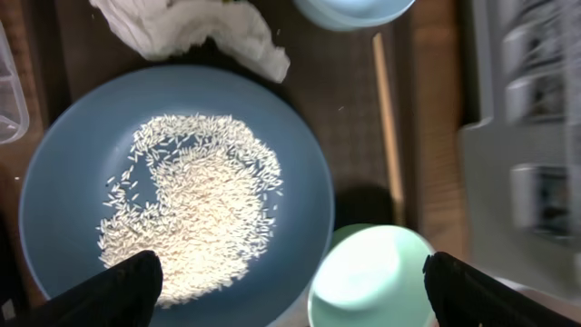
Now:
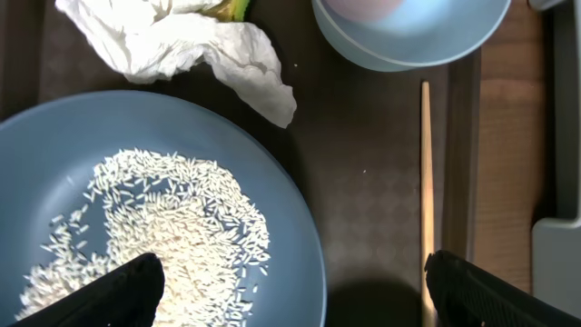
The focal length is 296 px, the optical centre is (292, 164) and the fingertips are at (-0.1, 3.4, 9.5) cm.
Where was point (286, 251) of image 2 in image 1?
[296, 172]
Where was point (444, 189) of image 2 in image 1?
[397, 114]
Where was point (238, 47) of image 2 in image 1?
[238, 22]
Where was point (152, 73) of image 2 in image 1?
[171, 50]
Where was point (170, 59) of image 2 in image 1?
[185, 37]
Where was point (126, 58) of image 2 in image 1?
[149, 40]
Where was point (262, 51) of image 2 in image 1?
[256, 23]
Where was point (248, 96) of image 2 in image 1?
[250, 60]
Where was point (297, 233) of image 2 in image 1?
[305, 156]
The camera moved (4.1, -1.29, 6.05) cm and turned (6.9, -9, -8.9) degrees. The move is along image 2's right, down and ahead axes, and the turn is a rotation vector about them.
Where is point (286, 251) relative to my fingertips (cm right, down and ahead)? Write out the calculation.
Same point in image 1: (296, 172)
Lens distortion: small
Without the rotation = (296, 172) rotated by (-6.9, 9, 8.9) degrees = (339, 212)
Shift in x = 339 - 286 = 53 px
Pixels from centre = 339 - 292 = 47 px
Depth = (focal length * move right - pixels from centre * move ahead) / shift = (296 * 4.1 - 47 * 6.05) / 53 = (1213.6 - 284.35) / 53 = 929.25 / 53 = 17.5 cm
Right of the camera = (x - centre x) * depth / focal length = (286 - 292) * 17.5 / 296 = -0.4 cm
Down from the camera = (y - centre y) * depth / focal length = (251 - 164) * 17.5 / 296 = 5.1 cm
Offset = (right, down, depth) - fingertips = (-0.4, 5.1, 17.5) - (-0.1, 3.4, 9.5) = (-0.3, 1.7, 8.0) cm
Between the fingers? no
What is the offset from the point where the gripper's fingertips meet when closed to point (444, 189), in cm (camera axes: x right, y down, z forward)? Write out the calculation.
Same point in image 1: (397, 114)
Lens distortion: small
Without the rotation = (397, 114) rotated by (-6.9, 9, 8.9) degrees = (456, 169)
Shift in y = 169 - 189 = -20 px
Pixels from centre = 169 - 164 = 5 px
Depth = (focal length * move down - pixels from centre * move ahead) / shift = (296 * (-1.29) - 5 * 6.05) / (-20) = (-381.84 - 30.25) / (-20) = -412.09 / (-20) = 20.6 cm
Right of the camera = (x - centre x) * depth / focal length = (444 - 292) * 20.6 / 296 = 10.6 cm
Down from the camera = (y - centre y) * depth / focal length = (189 - 164) * 20.6 / 296 = 1.7 cm
Offset = (right, down, depth) - fingertips = (10.6, 1.7, 20.6) - (-0.1, 3.4, 9.5) = (10.7, -1.7, 11.1) cm
Between the fingers? no
